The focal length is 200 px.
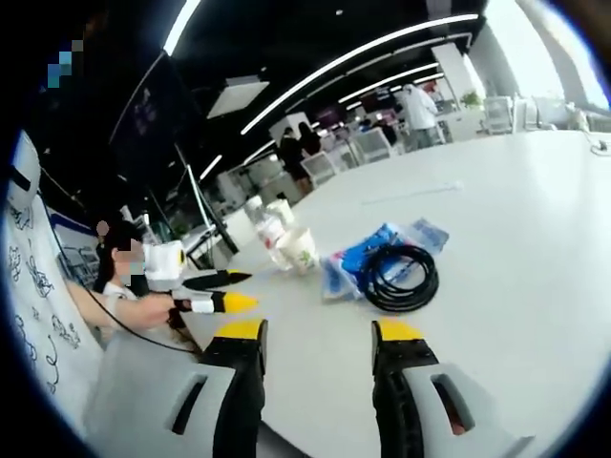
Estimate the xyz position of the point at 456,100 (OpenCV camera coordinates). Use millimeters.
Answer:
(3497, -3310, 3318)

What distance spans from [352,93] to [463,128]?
330.7 cm

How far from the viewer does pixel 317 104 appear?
15.127 ft

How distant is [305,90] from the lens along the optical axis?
4.29 metres

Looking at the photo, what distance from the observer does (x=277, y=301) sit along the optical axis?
36.9cm

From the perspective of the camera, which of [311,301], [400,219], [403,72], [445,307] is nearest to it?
[445,307]

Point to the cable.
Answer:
(400, 276)

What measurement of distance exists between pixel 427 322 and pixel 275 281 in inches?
12.97

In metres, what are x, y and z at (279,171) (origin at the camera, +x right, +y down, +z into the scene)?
(-0.966, -1.587, 4.985)

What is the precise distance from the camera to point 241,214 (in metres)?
2.10

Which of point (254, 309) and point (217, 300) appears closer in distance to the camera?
point (217, 300)

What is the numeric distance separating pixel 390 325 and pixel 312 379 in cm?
16.6

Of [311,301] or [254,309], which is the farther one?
[254,309]

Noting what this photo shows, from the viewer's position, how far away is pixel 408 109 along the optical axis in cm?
212.5

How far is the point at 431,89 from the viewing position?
356.7cm

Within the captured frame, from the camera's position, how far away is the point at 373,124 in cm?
294.0

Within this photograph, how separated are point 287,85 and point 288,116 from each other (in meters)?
1.15

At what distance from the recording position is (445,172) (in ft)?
1.71
